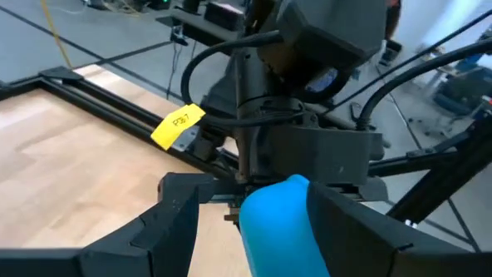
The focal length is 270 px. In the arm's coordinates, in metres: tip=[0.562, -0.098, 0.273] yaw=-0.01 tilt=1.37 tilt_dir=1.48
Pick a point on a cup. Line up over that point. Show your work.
Cup: pixel (283, 237)
Going straight down, the gripper lands at: (242, 217)
Offset right in the image ~ 0.016 m
Offset up in the image ~ -0.009 m
Image right, in the arm's axes = (cos(yaw), sin(yaw)) = (cos(-0.01), sin(-0.01)) = (1.000, -0.010)
Image up, in the arm's axes = (-sin(yaw), cos(yaw)) = (0.010, 1.000)
Move = offset right * image right + offset up * image up = 0.016 * (1.000, -0.010) + (-0.009) * (0.010, 1.000) = (0.016, -0.009) m
Target = tip + move = (0.562, -0.098) + (0.016, -0.009) = (0.578, -0.107) m
Distance to move = sqrt(0.016**2 + (-0.009)**2) = 0.018 m
Lined up before the move (within 0.02 m)? 0.018 < 0.02, so yes
